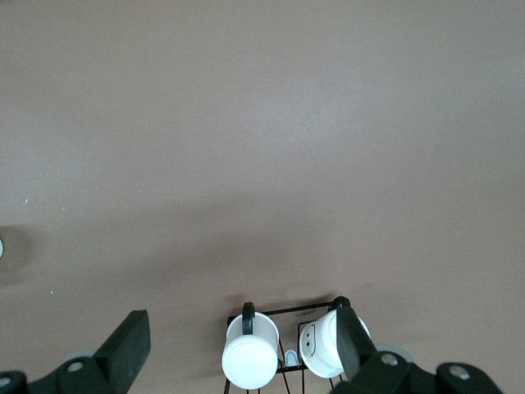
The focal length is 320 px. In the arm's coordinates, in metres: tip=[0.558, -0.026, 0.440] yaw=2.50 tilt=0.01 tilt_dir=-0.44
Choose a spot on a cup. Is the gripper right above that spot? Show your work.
Cup: at (250, 360)
Spot straight below the gripper: (260, 202)
Gap right in the picture ≈ -0.014 m
Gap up in the picture ≈ -0.225 m
Picture right, in the arm's axes = (cos(yaw), sin(yaw)) = (cos(2.50), sin(2.50)) = (-0.801, 0.598)
Picture up, in the arm's axes = (-sin(yaw), cos(yaw)) = (-0.598, -0.801)
Move = gap right × picture right + gap up × picture up = -0.014 × (-0.801, 0.598) + (-0.225) × (-0.598, -0.801) = (0.146, 0.172) m
Goal = tip + move = (0.558, -0.026) + (0.146, 0.172) = (0.704, 0.146) m
Distance to move = √(0.146² + 0.172²) = 0.226 m
Lined up (within 0.02 m)? 0.226 ≥ 0.02, so no
